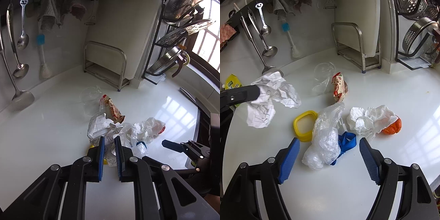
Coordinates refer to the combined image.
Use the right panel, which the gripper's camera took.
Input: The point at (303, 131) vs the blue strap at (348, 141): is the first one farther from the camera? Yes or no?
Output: Yes.
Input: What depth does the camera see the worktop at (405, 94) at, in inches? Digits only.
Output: 9.1
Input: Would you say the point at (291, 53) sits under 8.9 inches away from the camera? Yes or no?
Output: No.
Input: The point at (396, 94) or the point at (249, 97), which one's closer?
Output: point at (249, 97)
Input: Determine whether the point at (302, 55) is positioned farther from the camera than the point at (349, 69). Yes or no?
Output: Yes.
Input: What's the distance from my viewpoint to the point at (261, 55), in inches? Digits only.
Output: 12.0
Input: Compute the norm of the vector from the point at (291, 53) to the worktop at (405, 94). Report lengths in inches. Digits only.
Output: 18.5
